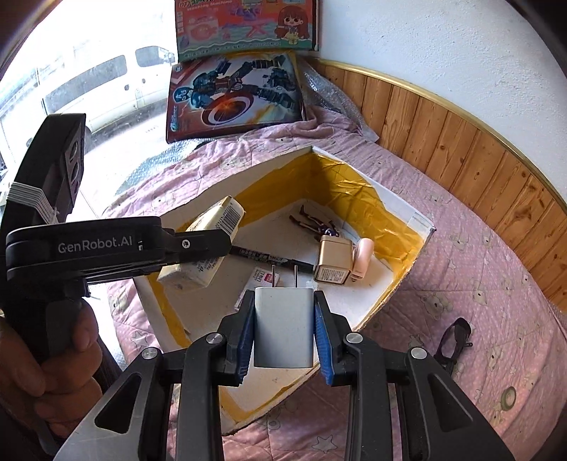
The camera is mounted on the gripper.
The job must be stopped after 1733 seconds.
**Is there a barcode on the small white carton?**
Yes, the small white carton has a barcode on it.

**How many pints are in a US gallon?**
There are 8 US pints in a US gallon.

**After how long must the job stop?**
1733 seconds.

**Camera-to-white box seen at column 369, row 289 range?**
Roughly 11.5 in.

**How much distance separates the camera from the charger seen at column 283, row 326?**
4.0 in from the camera.

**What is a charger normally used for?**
It is used to supply power to a device or recharge its battery.

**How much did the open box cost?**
Can't tell from the photo.

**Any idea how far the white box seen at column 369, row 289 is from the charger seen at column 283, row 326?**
Roughly 9.0 in in a straight line.

